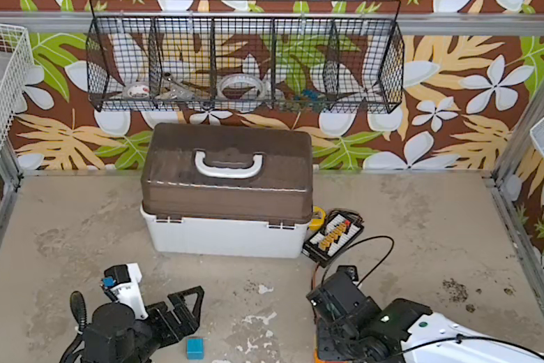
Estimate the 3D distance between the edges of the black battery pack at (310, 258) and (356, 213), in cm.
15.0
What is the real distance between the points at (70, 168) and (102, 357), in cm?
72.7
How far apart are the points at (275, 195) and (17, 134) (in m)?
0.652
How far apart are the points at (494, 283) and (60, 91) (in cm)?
98.9
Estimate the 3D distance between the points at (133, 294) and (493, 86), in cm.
86.5
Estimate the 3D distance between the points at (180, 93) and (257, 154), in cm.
18.7
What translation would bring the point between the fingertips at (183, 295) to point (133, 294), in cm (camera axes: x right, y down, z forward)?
-6.8, -1.4, -8.3
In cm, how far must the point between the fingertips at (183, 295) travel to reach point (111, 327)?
21.6
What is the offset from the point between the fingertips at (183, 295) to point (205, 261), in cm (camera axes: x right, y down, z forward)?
2.7, -4.2, 21.4
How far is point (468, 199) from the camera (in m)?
1.220
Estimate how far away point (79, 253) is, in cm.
108.4
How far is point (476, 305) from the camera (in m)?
1.011
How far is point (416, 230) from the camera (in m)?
1.131
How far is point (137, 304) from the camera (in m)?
0.774
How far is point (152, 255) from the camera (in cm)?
108.0
